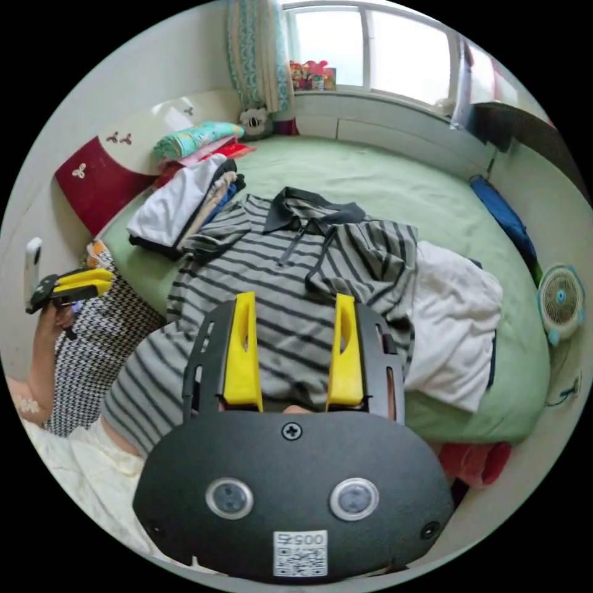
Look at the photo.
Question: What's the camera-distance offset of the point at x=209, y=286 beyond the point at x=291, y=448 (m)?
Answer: Around 0.305 meters, I think.

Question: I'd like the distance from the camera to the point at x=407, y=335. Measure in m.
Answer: Looks like 0.228 meters.

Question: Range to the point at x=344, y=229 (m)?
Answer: Depth: 0.371 meters.

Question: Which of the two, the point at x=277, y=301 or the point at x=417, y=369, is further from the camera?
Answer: The point at x=277, y=301, I'd say.

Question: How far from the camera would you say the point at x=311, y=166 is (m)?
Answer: About 0.646 meters.

